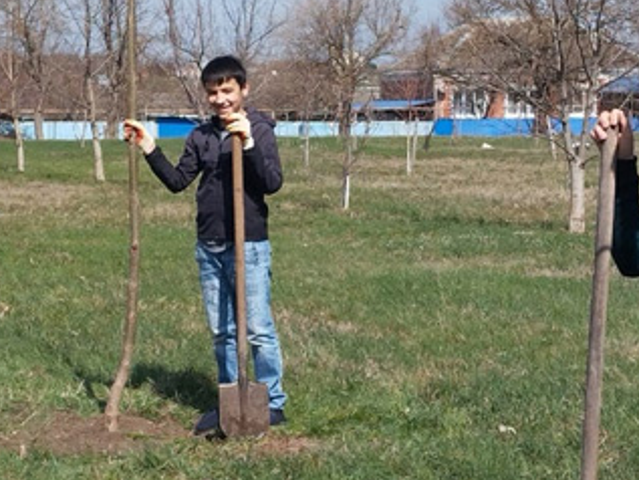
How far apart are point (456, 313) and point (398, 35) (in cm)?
4656

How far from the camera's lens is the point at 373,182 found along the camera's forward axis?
30.8 meters

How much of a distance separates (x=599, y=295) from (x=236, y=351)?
309 centimetres

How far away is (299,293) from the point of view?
1093 cm

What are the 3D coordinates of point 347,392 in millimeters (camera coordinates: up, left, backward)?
(-785, -145, -7004)

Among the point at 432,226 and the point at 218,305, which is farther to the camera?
the point at 432,226

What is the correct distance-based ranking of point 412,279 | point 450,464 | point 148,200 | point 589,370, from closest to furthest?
point 589,370, point 450,464, point 412,279, point 148,200

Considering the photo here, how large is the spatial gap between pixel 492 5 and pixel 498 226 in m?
11.5

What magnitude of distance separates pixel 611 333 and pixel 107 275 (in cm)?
476

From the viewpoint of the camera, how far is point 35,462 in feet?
18.7

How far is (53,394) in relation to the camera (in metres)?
6.88

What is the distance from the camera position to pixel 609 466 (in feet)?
18.4

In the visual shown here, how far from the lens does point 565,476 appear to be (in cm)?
549

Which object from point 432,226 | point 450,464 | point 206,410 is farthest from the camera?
point 432,226

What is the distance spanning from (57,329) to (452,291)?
357 cm

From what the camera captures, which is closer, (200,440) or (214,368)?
(200,440)

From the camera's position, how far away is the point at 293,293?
1093 cm

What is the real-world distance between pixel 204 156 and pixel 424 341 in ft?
8.97

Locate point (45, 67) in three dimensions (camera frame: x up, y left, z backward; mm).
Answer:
(4778, 7598, -37370)

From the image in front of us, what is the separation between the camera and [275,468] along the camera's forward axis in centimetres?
552

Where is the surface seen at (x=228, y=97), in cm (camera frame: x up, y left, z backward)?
(64, 41, -606)

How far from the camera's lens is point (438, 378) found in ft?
24.1

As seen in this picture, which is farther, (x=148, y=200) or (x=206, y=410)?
(x=148, y=200)
